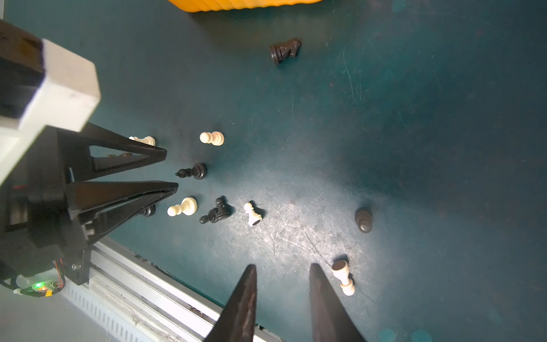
sideways and vertical correction to aim the gripper at the black knight? Roughly is fine. 0.01 metres right, 0.10 metres up
Tell me the up/down offset of the metal rail relative to the end effector's line of sight in the wrist image. Roughly is fine. 0.18 metres down
From the tips of the fingers, how far forward along the approach axis is the black knight? Roughly is fine. 0.16 metres
From the wrist camera view, is the fallen white pawn on the gripper's left side? True or false? false
How far forward is the metal rail, measured from the fingertips along where the gripper points? Roughly is fine. 0.12 metres
